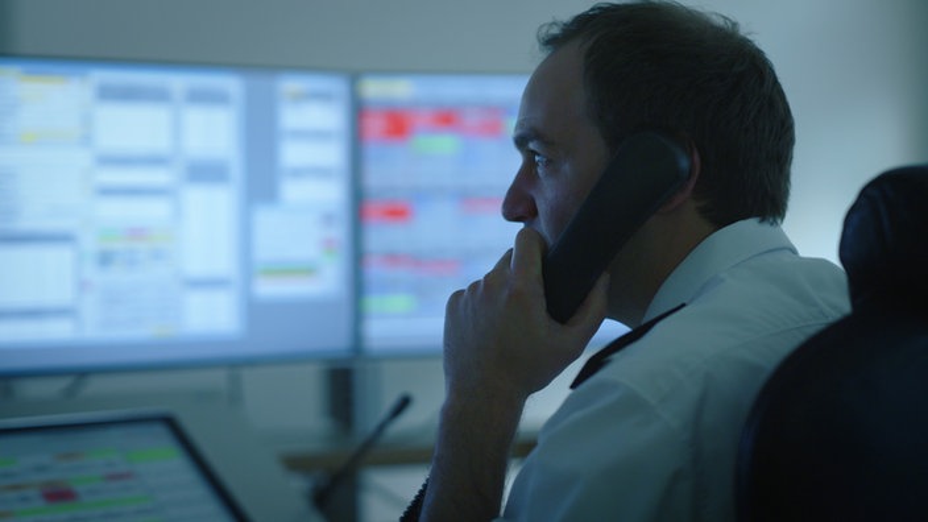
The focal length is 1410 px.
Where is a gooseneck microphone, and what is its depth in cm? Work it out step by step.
Location: (357, 455)
Endpoints: (314, 504), (409, 394)
Size in the image = √((409 - 314)² + (504 - 394)²) = 145 px
Physical size ≈ 15.8 cm
Depth = focal length × physical size / size in the image = 1410 × 15.8 / 145 = 153.6 cm
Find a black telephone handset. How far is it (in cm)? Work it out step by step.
Location: (612, 216)
Endpoints: (547, 307), (670, 139)
Size in the image = √((670 - 547)² + (307 - 139)²) = 208 px
Physical size ≈ 17.3 cm
Depth = focal length × physical size / size in the image = 1410 × 17.3 / 208 = 117.3 cm
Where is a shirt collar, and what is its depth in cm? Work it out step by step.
Location: (716, 260)
Endpoints: (642, 319), (777, 226)
Size in the image = √((777 - 642)² + (319 - 226)²) = 164 px
Physical size ≈ 13.5 cm
Depth = focal length × physical size / size in the image = 1410 × 13.5 / 164 = 116.1 cm
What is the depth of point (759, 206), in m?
1.221
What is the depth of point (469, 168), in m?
1.928
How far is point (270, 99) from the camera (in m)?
1.814
